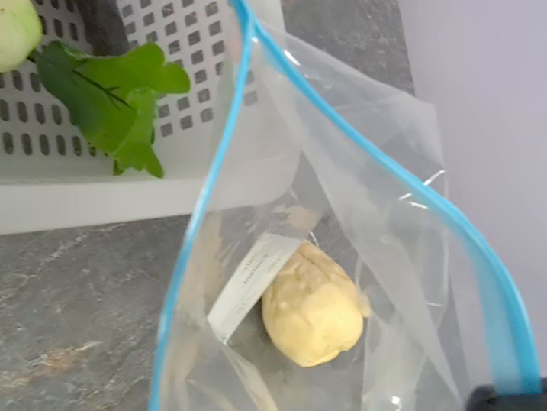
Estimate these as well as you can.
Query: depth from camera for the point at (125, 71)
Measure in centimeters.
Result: Roughly 22.3 cm.
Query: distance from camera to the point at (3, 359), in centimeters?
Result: Its depth is about 23.4 cm.
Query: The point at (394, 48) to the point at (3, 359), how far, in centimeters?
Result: The distance is about 56.3 cm.
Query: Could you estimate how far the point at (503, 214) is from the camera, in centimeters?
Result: 67.5 cm, roughly.
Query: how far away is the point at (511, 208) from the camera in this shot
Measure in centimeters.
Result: 66.9 cm.
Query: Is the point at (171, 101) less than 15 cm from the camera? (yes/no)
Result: no
